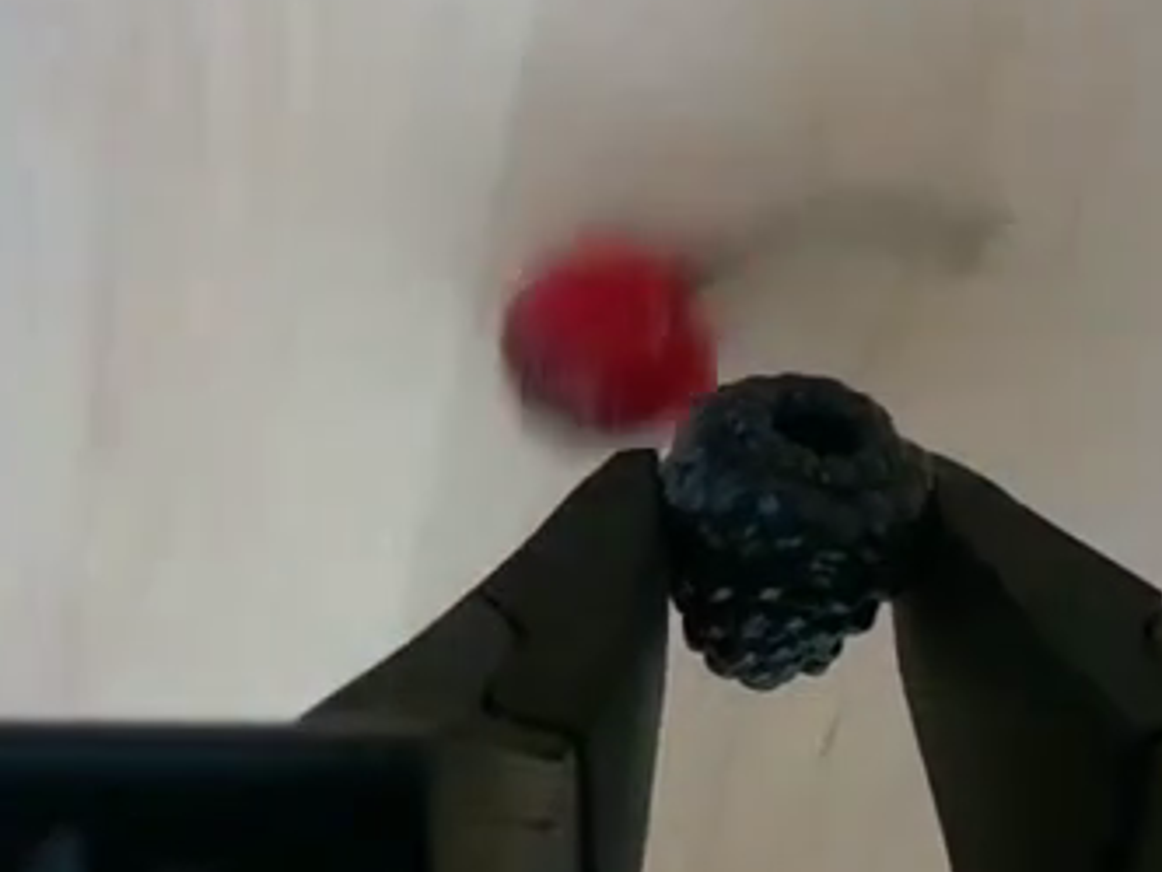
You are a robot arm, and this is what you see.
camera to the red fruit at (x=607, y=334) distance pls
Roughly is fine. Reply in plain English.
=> Looking through the camera, the red fruit at (x=607, y=334) is about 0.13 meters away.
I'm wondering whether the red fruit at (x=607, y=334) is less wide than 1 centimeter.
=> nope
